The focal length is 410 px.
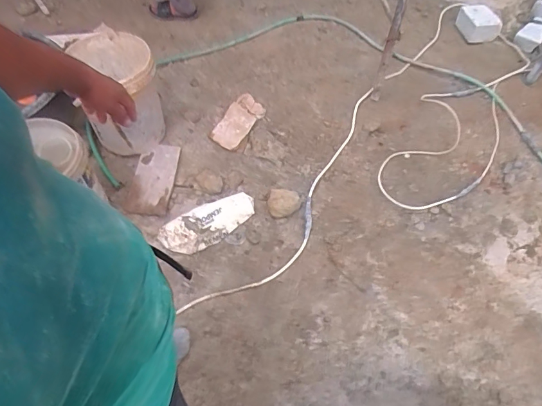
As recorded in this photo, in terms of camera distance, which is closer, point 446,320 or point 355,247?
point 446,320

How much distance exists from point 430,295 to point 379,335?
0.250 metres

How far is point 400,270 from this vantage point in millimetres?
1495

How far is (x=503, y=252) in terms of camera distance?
4.932 feet

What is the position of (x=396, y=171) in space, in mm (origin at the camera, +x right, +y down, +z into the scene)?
(516, -131, 1688)

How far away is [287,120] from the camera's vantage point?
1.818 metres

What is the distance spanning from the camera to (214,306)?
140.7 centimetres

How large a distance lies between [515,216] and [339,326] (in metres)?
0.835

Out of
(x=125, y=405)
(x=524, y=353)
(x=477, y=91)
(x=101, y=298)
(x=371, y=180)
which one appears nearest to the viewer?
(x=101, y=298)

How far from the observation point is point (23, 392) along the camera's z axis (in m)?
0.226

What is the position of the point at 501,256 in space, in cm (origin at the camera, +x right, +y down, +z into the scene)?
(84.7, 19.7, 149.5)

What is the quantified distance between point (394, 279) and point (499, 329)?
36.4 cm

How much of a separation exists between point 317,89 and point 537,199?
1.034 metres

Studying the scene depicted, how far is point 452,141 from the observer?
1702mm

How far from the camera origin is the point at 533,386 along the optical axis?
1.241 meters

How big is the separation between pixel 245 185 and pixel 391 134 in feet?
2.172

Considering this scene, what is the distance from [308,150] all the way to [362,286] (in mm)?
617

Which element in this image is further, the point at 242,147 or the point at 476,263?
the point at 242,147

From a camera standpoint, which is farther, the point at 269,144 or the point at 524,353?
the point at 269,144

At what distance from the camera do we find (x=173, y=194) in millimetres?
1667

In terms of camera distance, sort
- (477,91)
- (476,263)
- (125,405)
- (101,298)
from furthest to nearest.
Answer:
(477,91)
(476,263)
(125,405)
(101,298)

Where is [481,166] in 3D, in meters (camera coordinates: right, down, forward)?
(0.874, -0.151, 1.695)

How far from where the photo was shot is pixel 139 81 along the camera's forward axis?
1.519 metres
